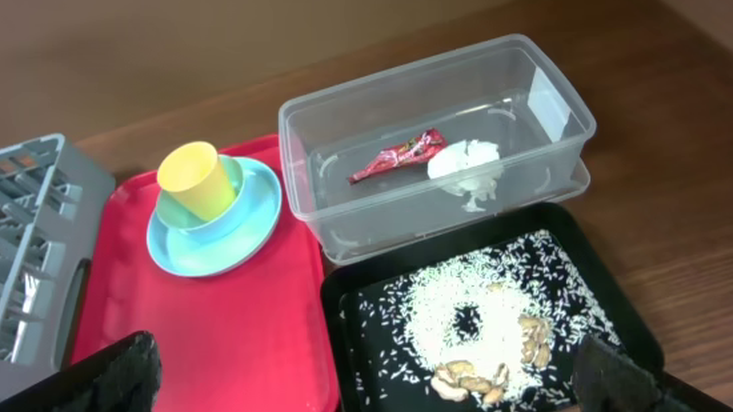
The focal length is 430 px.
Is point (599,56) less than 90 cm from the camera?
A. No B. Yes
B.

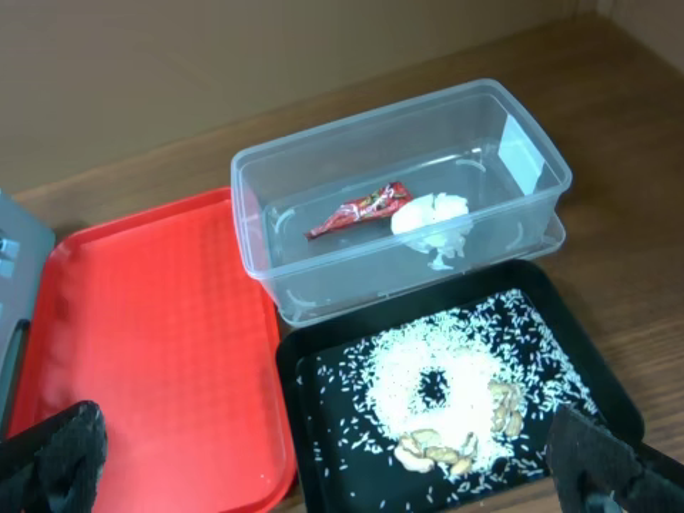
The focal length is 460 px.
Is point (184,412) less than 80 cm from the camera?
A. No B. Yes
B.

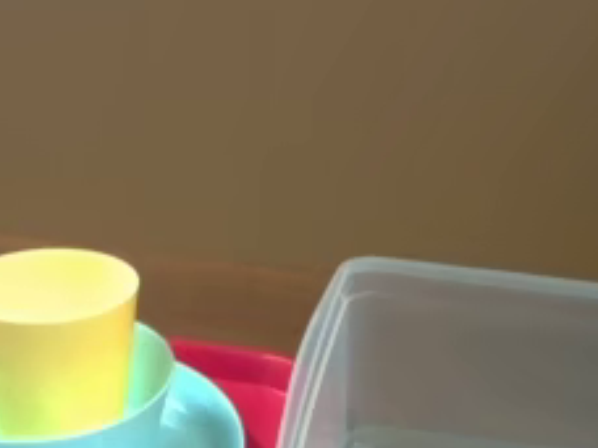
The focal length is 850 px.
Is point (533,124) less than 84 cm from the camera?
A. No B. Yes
B.

